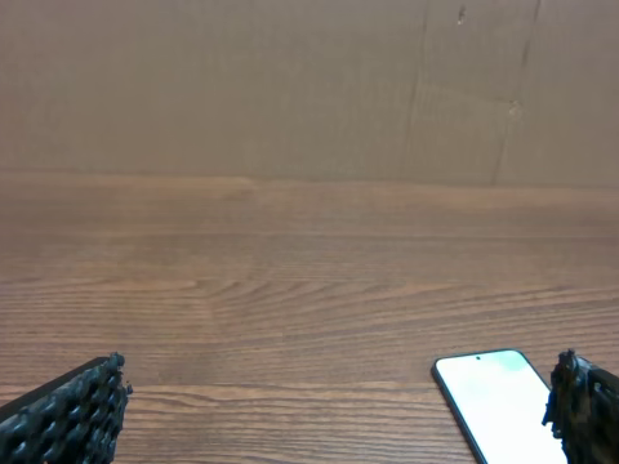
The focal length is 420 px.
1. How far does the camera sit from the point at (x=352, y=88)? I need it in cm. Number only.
57.1
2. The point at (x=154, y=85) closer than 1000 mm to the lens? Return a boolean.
True
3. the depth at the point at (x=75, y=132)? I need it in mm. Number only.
598
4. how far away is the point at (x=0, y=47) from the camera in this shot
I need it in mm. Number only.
548
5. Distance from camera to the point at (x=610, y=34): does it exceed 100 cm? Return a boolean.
False
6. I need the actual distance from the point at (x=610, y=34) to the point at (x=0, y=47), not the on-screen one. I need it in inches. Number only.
31.4
